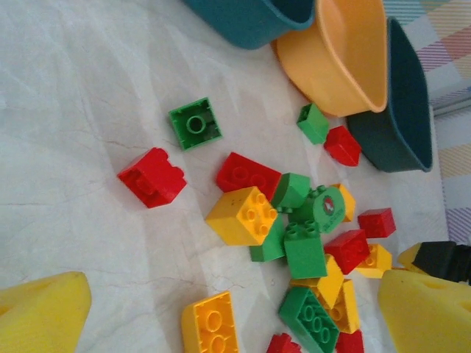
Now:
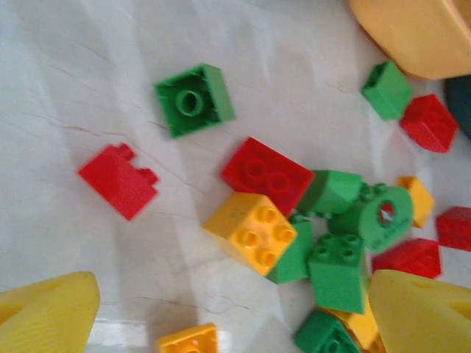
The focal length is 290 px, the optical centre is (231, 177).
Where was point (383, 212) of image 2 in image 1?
[326, 203]
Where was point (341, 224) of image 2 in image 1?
[300, 215]
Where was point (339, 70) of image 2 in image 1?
[281, 109]
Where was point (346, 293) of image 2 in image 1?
[314, 260]
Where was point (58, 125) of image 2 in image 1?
[101, 139]
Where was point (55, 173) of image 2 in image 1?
[100, 176]
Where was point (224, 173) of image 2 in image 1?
[217, 178]
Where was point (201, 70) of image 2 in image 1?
[205, 101]
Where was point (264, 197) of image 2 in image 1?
[255, 187]
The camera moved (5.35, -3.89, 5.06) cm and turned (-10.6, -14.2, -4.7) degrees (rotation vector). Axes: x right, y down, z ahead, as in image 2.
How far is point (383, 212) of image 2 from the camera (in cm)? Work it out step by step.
Match in image 1: (326, 203)
Lens distortion: small
Without the rotation = (326, 203) rotated by (10.6, 14.2, 4.7) degrees = (414, 161)
Shift in y = 161 − 212 = -51 px
Pixels from centre = 161 − 177 = -16 px
Depth = (focal length × move down − pixels from centre × move ahead) / shift = (290 × (-3.89) − (-16) × 5.06) / (-51) = (-1128.1 − (-80.96)) / (-51) = -1047.14 / (-51) = 20.5 cm
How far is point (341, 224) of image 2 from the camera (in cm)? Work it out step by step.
Match in image 1: (300, 215)
Lens distortion: small
Without the rotation = (300, 215) rotated by (10.6, 14.2, 4.7) degrees = (380, 171)
Shift in y = 171 − 224 = -53 px
Pixels from centre = 171 − 177 = -6 px
Depth = (focal length × move down − pixels from centre × move ahead) / shift = (290 × (-3.89) − (-6) × 5.06) / (-53) = (-1128.1 − (-30.36)) / (-53) = -1097.74 / (-53) = 20.7 cm
